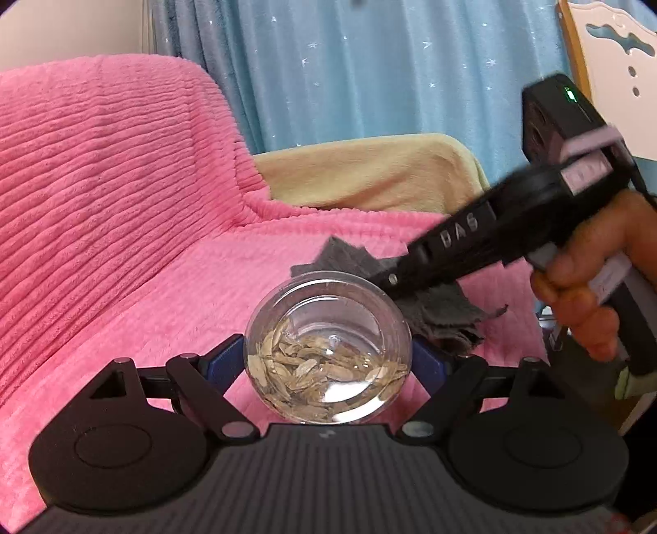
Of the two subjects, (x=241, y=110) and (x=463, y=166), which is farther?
(x=241, y=110)

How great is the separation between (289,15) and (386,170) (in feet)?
1.512

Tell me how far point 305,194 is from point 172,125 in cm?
30.9

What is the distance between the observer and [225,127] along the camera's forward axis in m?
0.592

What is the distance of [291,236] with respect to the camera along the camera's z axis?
545 mm

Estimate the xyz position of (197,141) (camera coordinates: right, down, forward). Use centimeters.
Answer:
(-27.9, -26.7, 55.9)

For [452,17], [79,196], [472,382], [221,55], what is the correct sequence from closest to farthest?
[472,382], [79,196], [452,17], [221,55]

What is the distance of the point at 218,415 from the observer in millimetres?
67

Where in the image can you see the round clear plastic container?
(329,348)

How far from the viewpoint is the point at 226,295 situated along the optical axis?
1.246 feet

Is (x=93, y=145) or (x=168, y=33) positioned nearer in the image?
(x=93, y=145)

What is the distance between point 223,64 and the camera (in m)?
0.602

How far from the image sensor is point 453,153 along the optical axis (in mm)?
493

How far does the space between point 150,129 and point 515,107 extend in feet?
2.432

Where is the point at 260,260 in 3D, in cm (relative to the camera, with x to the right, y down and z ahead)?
(-11.1, -2.0, 47.0)

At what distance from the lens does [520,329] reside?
22.1 cm

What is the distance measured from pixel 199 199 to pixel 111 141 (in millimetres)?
228

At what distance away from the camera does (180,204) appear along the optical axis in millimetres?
529
